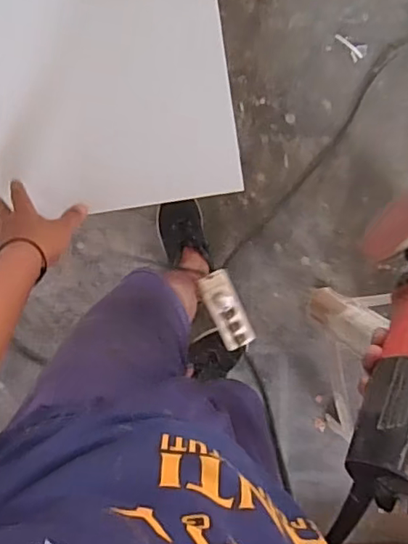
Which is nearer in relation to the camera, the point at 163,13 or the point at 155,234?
the point at 163,13

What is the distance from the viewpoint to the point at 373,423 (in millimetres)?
419

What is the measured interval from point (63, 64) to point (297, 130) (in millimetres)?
739

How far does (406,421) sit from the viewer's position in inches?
16.15

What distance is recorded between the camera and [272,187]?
4.233 ft

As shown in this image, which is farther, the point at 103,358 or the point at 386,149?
the point at 386,149

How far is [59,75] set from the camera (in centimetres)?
66.6

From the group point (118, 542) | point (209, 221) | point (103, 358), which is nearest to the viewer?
point (118, 542)

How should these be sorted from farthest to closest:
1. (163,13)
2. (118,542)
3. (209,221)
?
(209,221) > (163,13) > (118,542)

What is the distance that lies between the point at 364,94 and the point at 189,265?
591 millimetres

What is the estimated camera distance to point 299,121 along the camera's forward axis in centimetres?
128.1

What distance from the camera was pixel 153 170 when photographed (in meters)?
0.704

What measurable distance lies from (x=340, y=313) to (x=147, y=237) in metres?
0.471

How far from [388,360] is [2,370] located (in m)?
1.001

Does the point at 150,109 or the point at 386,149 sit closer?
the point at 150,109

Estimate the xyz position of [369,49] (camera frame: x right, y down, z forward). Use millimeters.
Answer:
(390, -529, 1277)

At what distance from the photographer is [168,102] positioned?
0.692 metres

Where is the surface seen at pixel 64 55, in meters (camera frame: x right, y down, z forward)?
(-0.175, -0.272, 0.662)

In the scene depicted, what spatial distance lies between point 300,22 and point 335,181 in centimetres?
38.3

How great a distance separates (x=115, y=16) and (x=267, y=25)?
27.30 inches

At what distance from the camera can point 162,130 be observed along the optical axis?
69.8cm

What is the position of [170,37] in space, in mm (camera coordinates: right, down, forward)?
(-43, -301, 681)

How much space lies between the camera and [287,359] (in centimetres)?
133.9
